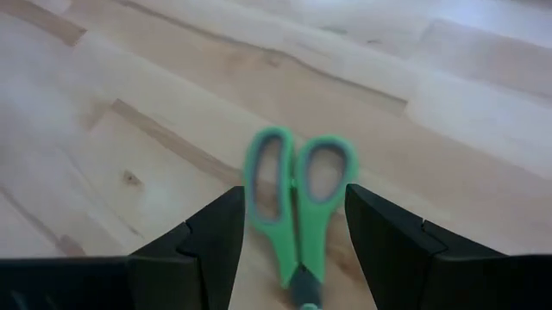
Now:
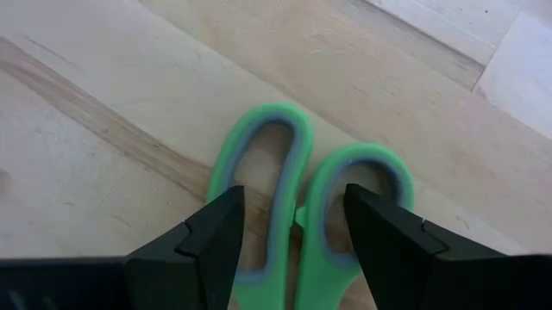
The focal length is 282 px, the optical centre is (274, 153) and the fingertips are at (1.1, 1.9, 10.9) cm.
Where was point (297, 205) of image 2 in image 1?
[291, 178]
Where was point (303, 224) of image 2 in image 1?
[295, 186]
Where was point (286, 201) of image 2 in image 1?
[284, 179]
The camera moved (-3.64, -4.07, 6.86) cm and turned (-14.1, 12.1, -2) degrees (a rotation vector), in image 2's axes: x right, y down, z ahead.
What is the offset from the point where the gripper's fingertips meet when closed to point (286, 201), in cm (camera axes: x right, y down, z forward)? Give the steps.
Same point in image 1: (284, 179)
Lens distortion: small
With the camera's turn undone = (284, 179) rotated by (14.1, -12.1, 2) degrees = (224, 108)
Shift in y = 108 - 201 = -93 px
Pixels from centre = 108 - 153 = -45 px
Depth = (focal length · move down - pixels from centre · move ahead) / shift = (282 · (-4.07) - (-45) · 6.86) / (-93) = (-1147.74 - (-308.7)) / (-93) = -839.04 / (-93) = 9.0 cm
Right of the camera = (x - centre x) · depth / focal length = (286 - 274) · 9.0 / 282 = 0.4 cm
Down from the camera = (y - centre y) · depth / focal length = (201 - 153) · 9.0 / 282 = 1.5 cm
From the fingertips = (right, down, depth) - fingertips = (0.4, 1.5, 9.0) - (1.1, 1.9, 10.9) = (-0.7, -0.4, -1.9) cm
Between the fingers? yes
